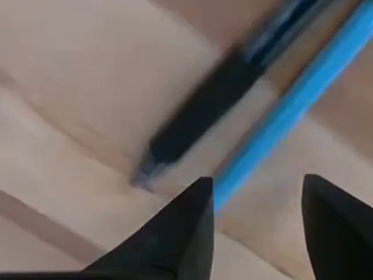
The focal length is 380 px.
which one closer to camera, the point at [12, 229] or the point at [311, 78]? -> the point at [311, 78]
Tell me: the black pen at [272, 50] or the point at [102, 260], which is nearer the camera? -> That would be the point at [102, 260].
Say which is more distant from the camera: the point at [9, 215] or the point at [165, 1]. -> My answer is the point at [9, 215].
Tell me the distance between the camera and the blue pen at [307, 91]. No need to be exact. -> Depth: 98 millimetres.
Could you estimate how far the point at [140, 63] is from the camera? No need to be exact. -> I'd say 106 millimetres.
